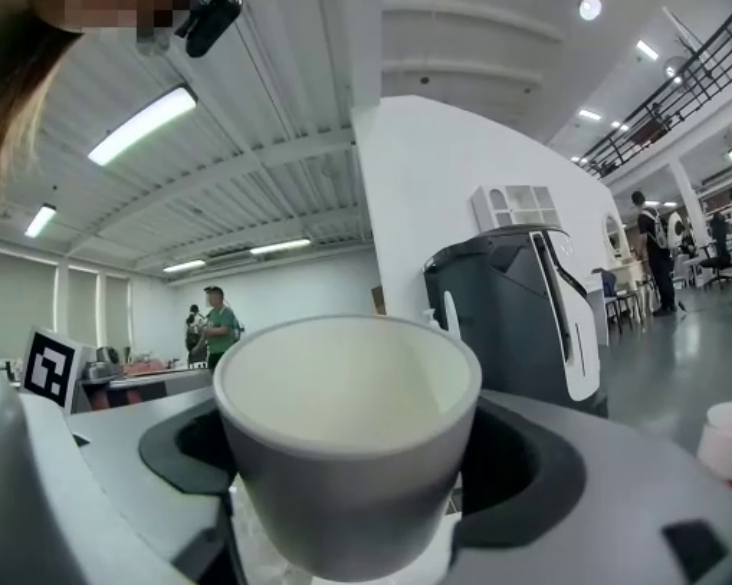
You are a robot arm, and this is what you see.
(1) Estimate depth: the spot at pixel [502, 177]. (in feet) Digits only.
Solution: 8.0
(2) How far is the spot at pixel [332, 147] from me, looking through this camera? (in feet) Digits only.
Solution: 6.5
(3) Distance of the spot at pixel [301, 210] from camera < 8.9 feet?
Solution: no
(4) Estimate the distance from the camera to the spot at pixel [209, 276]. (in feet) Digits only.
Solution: 16.1
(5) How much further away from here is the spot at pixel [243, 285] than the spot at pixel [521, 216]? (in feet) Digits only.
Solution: 9.9
